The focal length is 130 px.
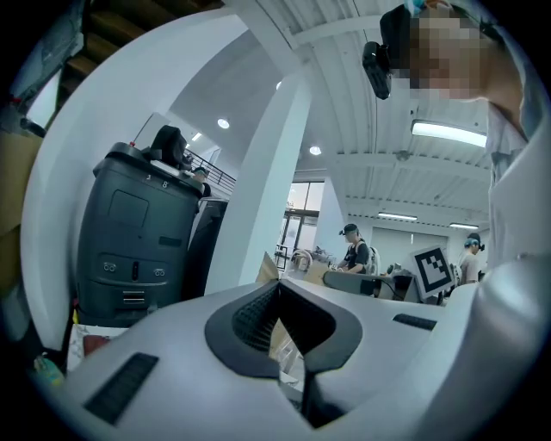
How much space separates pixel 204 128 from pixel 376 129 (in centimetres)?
624.8

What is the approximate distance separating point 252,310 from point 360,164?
2.663 m

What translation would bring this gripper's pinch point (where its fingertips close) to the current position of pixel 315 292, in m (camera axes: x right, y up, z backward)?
(0.020, 0.000, 0.030)

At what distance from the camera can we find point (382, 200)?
3.138 metres

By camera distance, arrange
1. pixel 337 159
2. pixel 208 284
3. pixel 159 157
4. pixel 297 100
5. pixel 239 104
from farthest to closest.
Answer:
pixel 239 104 → pixel 337 159 → pixel 297 100 → pixel 208 284 → pixel 159 157

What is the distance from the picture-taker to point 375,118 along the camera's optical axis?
123.5 centimetres

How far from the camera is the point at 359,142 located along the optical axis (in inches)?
69.20

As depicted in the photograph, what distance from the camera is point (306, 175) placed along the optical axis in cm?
657.8

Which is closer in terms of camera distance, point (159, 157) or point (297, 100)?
point (159, 157)

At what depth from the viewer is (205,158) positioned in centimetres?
557.1

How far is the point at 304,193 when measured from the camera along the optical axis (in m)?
6.688

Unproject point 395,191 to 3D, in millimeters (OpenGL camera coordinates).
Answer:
(3029, 608, -2564)

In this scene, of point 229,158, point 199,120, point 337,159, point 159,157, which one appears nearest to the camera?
point 159,157

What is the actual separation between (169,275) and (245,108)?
527.0 centimetres

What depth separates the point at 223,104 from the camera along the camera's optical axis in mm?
3702

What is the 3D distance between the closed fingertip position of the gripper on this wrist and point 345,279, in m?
0.136

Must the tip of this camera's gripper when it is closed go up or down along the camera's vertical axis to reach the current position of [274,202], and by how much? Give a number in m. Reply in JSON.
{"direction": "up", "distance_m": 0.116}

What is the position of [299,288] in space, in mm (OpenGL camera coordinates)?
(17, -53, -86)

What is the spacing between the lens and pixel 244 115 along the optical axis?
4124mm

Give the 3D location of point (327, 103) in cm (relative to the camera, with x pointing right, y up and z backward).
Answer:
(67.2, 144.8, -130.2)

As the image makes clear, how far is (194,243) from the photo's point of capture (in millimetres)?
959

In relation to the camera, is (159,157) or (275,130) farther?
(275,130)

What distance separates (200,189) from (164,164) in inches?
8.76

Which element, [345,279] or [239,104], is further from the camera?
[239,104]

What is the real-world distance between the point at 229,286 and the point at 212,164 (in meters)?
6.751

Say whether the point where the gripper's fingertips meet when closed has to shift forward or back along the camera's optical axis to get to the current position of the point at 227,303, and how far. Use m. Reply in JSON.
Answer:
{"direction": "back", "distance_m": 0.046}

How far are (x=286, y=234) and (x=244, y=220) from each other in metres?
6.093
